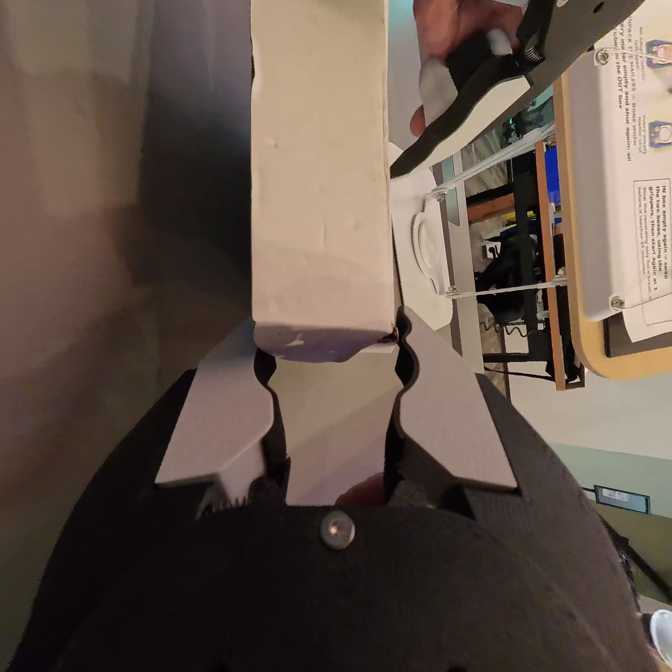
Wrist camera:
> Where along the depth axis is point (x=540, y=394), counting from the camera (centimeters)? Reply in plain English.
The estimated depth of point (x=540, y=394) from the camera is 399.4 centimeters.
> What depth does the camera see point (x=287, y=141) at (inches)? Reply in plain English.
The camera is separated from point (x=287, y=141) by 3.5 inches.
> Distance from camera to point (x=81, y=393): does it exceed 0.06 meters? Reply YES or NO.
YES
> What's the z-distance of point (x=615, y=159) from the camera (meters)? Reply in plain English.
The z-distance from the camera to point (x=615, y=159) is 0.237 meters.
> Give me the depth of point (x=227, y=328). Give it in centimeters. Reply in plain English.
The camera is separated from point (x=227, y=328) by 15.8 centimeters.
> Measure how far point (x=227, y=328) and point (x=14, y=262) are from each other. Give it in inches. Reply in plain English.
The actual distance between point (x=227, y=328) and point (x=14, y=262) is close to 3.2 inches.
